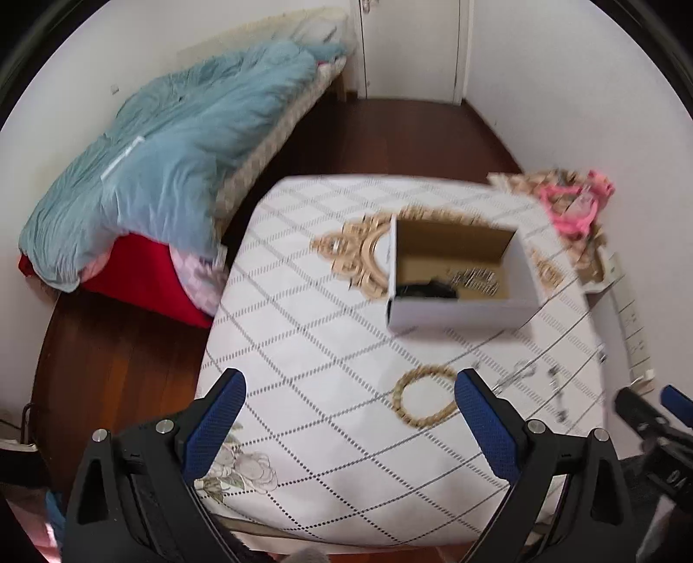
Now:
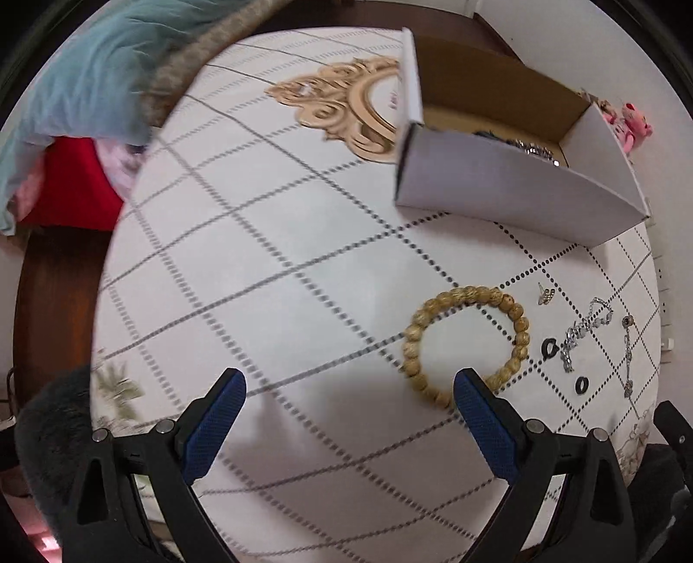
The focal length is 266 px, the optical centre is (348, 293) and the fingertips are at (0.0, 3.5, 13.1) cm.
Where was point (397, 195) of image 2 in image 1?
[388, 323]
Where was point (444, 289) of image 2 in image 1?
[414, 366]
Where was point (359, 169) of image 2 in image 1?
[369, 307]
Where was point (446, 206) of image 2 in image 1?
[415, 325]
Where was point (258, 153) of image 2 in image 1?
[311, 293]
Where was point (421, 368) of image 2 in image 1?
[401, 406]
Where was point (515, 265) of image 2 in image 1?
[457, 350]
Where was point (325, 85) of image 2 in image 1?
[348, 243]
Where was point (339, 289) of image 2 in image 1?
[361, 370]
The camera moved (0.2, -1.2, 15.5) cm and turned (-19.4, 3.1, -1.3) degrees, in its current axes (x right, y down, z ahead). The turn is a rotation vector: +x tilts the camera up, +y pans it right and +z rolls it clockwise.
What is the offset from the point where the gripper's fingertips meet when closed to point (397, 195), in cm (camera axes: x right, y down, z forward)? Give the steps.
Same point in image 1: (388, 323)
Lens distortion: too large to triangulate
Estimated depth ≈ 14.7 cm
Right of the camera ≈ 2.9 cm
Down from the camera ≈ -5.8 cm
Offset = (right, down, depth) − fingertips = (2.9, -5.8, 14.7) − (0.0, 3.5, 13.1) = (2.9, -9.3, 1.6) cm
Between the fingers? no
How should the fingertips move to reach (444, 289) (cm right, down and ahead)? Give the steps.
Same point in image 1: (414, 366)
Lens distortion: small
Without the rotation = (414, 366) rotated by (19.4, -3.1, 1.3) degrees = (396, 275)
Disparity in x = 396 − 444 = -48 px
Pixels from centre = 396 − 348 = 48 px
Depth = (focal length × move right − pixels from centre × move ahead) ÷ disparity = (266 × 0.2 − 48 × 15.5) ÷ (-48) = (53.2 − 744) ÷ (-48) = -690.8 ÷ (-48) = 14.4 cm
Right of the camera ≈ 5.5 cm
Down from the camera ≈ -0.3 cm
Offset = (right, down, depth) − fingertips = (5.5, -0.3, 14.4) − (0.0, 3.5, 13.1) = (5.5, -3.8, 1.3) cm
Between the fingers? no
